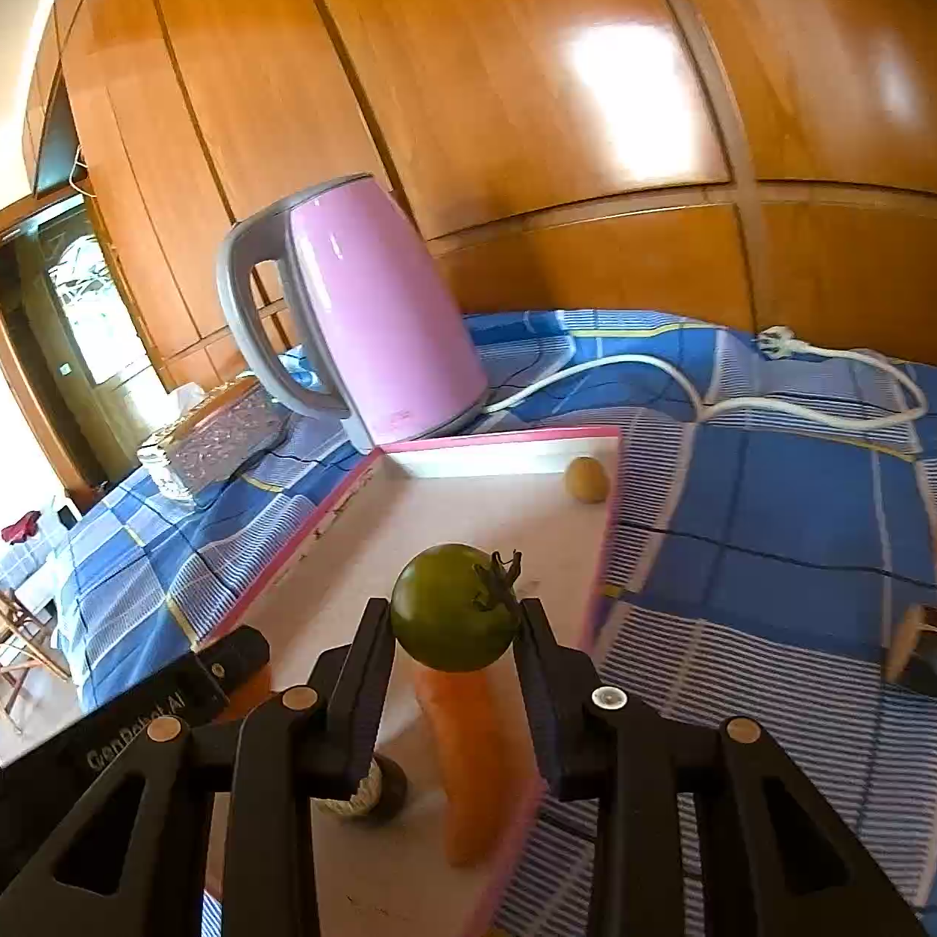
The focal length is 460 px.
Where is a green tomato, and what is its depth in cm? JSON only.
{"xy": [444, 625], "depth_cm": 10.2}
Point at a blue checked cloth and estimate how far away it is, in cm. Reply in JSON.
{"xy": [771, 544], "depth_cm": 19.1}
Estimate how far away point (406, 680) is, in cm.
19.8
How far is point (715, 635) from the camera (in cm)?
16.6
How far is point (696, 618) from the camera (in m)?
0.178
